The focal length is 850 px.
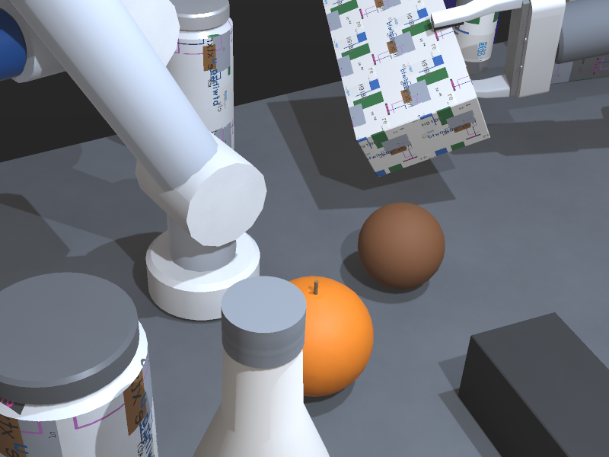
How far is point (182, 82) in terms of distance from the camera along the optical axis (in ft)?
2.412

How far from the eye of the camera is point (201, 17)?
704 mm

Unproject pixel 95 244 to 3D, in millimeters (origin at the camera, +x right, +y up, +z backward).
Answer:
(-170, -13, -695)

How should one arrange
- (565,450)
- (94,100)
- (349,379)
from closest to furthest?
(565,450) → (94,100) → (349,379)

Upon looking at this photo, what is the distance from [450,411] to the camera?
567 mm

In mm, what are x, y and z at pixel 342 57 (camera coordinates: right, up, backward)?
(32, 146, -729)

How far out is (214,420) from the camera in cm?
33.5

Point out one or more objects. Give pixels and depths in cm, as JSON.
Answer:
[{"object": "ball", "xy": [401, 245], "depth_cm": 62.2}]

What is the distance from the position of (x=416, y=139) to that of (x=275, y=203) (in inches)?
5.53

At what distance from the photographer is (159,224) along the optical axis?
2.366ft

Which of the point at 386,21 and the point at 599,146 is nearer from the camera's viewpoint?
the point at 386,21

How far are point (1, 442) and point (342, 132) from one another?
0.532m

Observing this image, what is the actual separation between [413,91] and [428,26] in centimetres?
6.6

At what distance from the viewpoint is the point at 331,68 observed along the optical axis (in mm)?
2915

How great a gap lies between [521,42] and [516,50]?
1.0 cm

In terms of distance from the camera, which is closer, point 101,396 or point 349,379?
point 101,396

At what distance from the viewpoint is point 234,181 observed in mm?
572

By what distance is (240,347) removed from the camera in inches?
11.59
